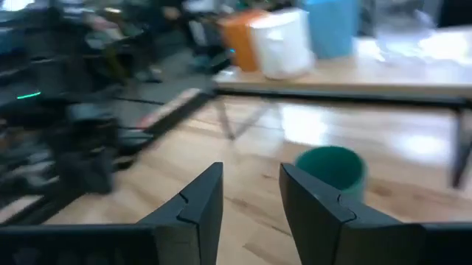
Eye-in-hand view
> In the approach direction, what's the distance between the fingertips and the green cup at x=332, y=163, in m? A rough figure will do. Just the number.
0.17
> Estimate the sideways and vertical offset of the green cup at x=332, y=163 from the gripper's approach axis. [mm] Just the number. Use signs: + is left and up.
[-109, -86]
